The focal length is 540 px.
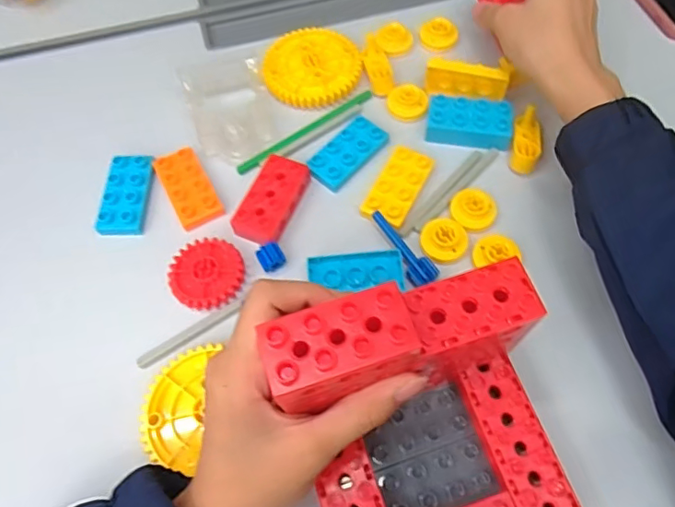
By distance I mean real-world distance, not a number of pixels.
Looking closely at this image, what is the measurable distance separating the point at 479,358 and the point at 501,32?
0.237 m

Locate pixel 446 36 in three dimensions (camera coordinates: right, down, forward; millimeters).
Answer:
(93, -184, 449)

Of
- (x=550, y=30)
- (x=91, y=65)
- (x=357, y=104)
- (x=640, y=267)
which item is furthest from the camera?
(x=91, y=65)

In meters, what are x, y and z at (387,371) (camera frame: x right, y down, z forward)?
(0.023, 0.054, 0.246)

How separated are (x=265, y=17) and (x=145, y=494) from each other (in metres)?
0.407

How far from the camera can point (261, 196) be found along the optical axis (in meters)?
0.376

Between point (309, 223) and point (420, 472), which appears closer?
point (420, 472)

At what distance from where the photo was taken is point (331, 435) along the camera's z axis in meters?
0.245

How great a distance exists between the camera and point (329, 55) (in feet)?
1.447

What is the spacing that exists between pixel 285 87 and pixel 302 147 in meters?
0.060

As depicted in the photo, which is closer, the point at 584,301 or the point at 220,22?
the point at 584,301

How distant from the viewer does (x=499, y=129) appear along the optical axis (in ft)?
1.282

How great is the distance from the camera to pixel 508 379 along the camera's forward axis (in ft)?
1.001

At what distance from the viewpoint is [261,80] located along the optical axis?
1.401ft

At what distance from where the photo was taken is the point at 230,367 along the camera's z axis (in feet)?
0.787

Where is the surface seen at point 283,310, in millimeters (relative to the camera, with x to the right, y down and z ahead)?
(-24, 25, 244)

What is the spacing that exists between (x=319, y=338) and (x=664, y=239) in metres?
0.189

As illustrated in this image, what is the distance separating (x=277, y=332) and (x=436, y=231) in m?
0.175

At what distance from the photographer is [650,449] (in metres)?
0.310

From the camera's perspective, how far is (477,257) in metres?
0.361

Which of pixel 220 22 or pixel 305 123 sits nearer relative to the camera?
pixel 305 123

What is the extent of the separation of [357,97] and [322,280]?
166 mm

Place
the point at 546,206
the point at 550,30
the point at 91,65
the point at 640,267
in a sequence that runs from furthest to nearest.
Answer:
the point at 91,65 > the point at 546,206 > the point at 550,30 > the point at 640,267
